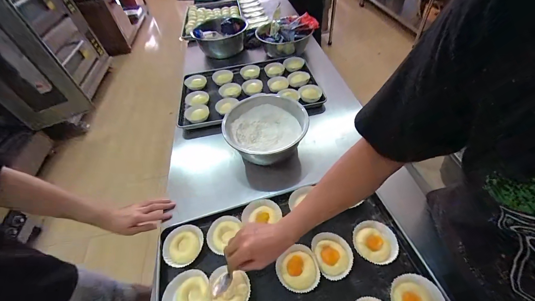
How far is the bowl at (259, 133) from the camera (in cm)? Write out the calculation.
Opposite edges: (221, 129), (308, 129)
Actual span: about 29.2 cm
Span in the image = 308 - 221 = 87 px
Focal length: about 230 px
Depth = focal length * actual span / span in the image = 230 * 29.2 / 87 = 77.2 cm
